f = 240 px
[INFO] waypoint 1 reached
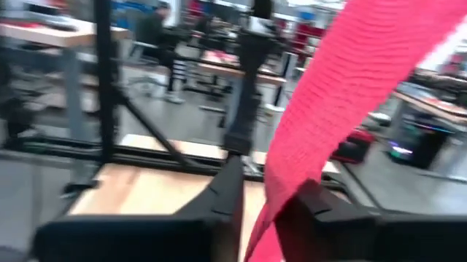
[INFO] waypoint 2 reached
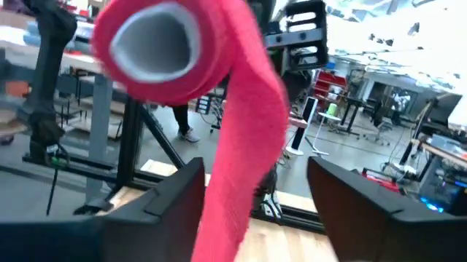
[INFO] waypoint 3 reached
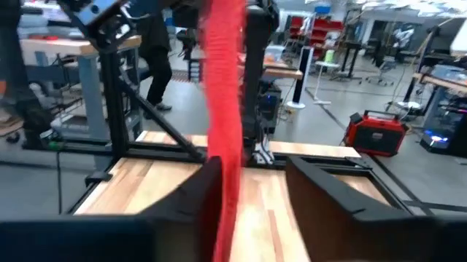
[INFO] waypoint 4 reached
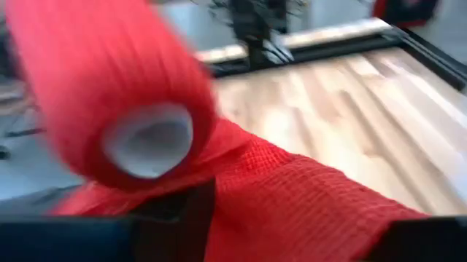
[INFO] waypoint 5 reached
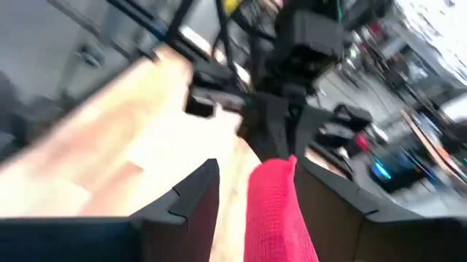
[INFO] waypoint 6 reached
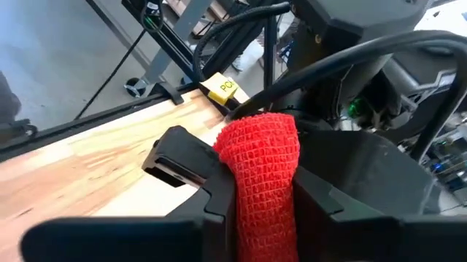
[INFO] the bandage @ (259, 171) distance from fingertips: 28 millimeters
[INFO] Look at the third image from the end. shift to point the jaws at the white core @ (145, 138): 36 millimeters left, 29 millimeters up
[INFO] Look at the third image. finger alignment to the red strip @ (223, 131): 15 millimeters left, 16 millimeters up
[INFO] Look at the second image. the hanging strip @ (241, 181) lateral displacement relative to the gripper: 7 millimeters left
